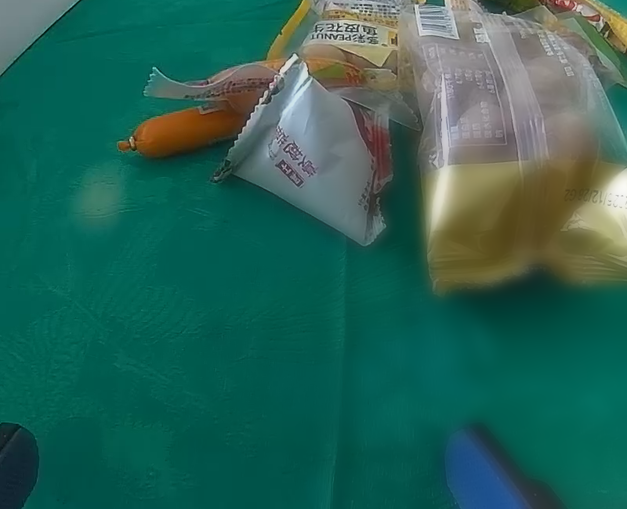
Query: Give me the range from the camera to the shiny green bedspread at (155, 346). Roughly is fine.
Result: 13cm
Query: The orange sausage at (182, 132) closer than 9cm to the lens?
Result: Nope
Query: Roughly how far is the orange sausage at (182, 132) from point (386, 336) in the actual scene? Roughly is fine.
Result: 10cm
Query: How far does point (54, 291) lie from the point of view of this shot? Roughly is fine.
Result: 14cm
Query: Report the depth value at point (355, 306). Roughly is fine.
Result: 14cm
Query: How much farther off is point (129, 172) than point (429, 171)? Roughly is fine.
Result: 4cm
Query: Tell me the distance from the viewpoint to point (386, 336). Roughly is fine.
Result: 13cm
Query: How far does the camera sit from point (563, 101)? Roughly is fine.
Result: 13cm
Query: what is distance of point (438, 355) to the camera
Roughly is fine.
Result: 13cm
